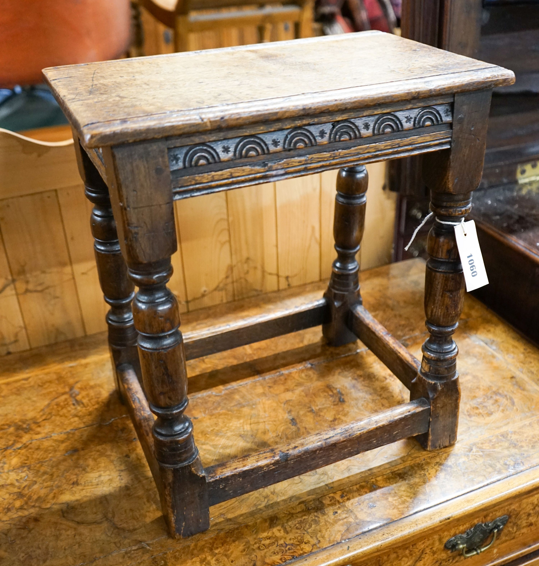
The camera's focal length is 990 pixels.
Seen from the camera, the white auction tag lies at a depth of 1.03 meters.
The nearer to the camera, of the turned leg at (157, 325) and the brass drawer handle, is the turned leg.
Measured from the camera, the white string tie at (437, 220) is 1.03 meters away.
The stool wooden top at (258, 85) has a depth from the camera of 0.95 meters.
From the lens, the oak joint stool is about 0.91 meters away.
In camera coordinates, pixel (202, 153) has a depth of 0.89 meters.
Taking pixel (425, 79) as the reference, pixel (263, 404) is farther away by 0.29 meters.
